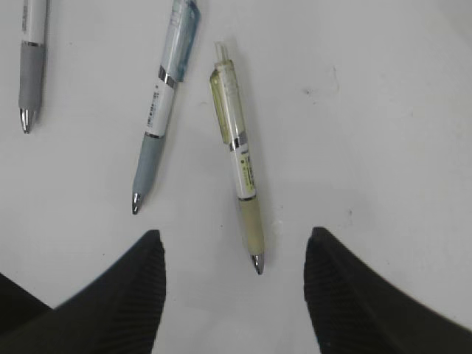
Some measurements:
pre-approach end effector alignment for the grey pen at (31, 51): left by 4.7 in; up by 1.7 in
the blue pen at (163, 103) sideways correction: left by 1.6 in
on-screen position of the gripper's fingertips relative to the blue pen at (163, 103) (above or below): below
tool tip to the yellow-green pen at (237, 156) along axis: 4.1 in
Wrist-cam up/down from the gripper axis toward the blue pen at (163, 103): up
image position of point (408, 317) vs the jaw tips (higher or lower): lower
